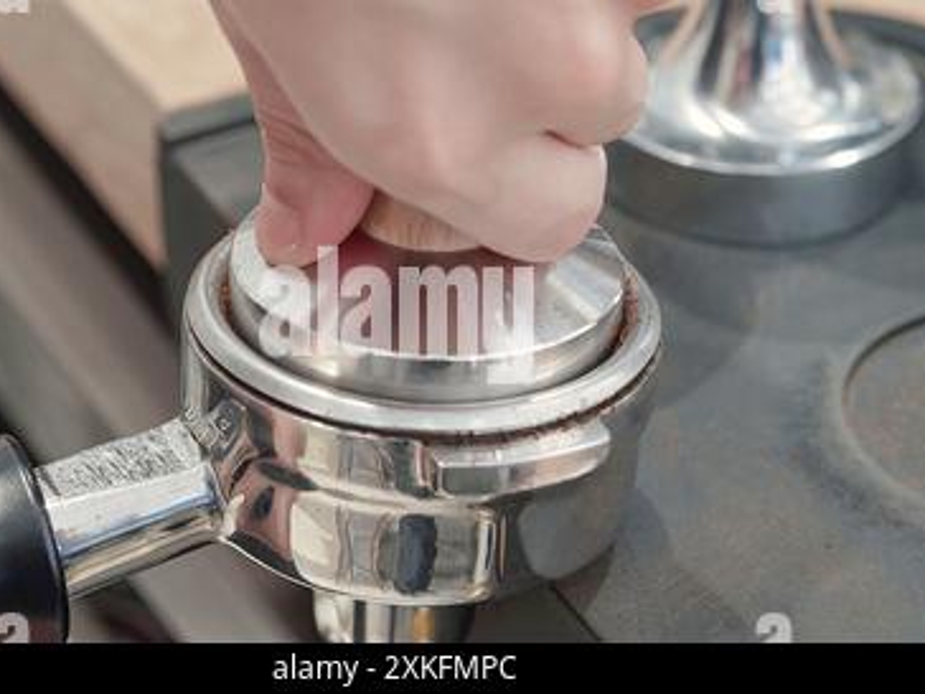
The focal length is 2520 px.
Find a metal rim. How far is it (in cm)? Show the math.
Location: (415, 415)
Opposite edges: (191, 339), (628, 385)
Size in the image = √((628 − 191)² + (385 − 339)²) = 439 px
Physical size ≈ 6.5 cm
Distance = focal length × physical size ÷ size in the image = 2520 × 6.5 ÷ 439 = 37.3 cm
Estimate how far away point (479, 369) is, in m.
0.365
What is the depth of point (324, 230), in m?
0.369
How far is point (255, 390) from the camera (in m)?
0.374
